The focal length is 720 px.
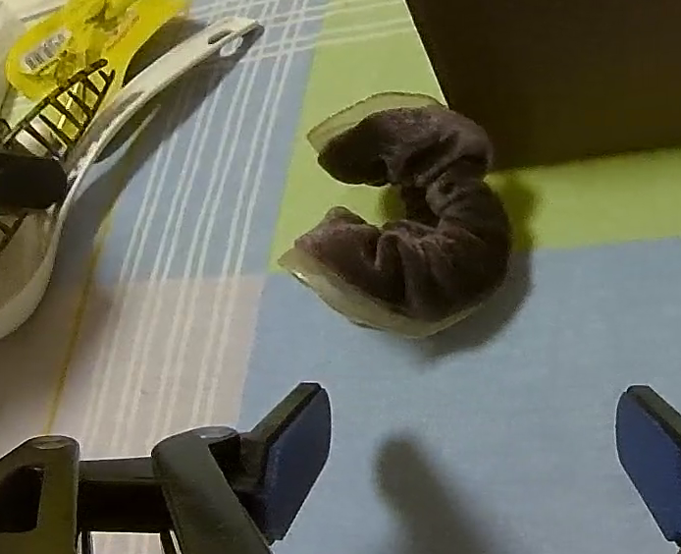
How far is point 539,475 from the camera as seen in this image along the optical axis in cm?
17.0

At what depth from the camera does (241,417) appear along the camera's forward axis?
0.209 m

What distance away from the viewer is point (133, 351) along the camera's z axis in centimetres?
23.5

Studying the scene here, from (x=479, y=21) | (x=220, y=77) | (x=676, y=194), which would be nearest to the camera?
(x=479, y=21)

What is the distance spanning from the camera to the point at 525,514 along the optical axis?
16.7 cm

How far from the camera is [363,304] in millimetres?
157

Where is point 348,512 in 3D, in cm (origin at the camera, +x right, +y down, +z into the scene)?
(0.1, 6.1, 18.5)

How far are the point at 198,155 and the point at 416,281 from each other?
0.138 m

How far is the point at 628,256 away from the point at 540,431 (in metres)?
0.054

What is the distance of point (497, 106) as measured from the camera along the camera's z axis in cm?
18.8

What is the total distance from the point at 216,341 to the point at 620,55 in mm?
143

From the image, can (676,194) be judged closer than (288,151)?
Yes

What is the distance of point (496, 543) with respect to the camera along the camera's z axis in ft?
0.548

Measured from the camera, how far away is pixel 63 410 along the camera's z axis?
236mm

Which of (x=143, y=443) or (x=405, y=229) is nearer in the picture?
(x=405, y=229)

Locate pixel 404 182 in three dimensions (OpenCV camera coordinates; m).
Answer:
(0.015, -0.022, 0.167)

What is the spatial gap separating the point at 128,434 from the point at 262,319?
0.187 feet

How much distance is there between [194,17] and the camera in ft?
1.030

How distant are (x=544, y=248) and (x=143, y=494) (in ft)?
0.459

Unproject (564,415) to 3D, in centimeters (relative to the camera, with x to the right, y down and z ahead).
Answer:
(5.5, 3.5, 17.5)

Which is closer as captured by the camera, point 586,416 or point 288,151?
point 586,416

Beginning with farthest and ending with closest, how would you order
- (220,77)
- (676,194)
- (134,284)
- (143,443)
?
(220,77) → (134,284) → (143,443) → (676,194)

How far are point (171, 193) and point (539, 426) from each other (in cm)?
15.6
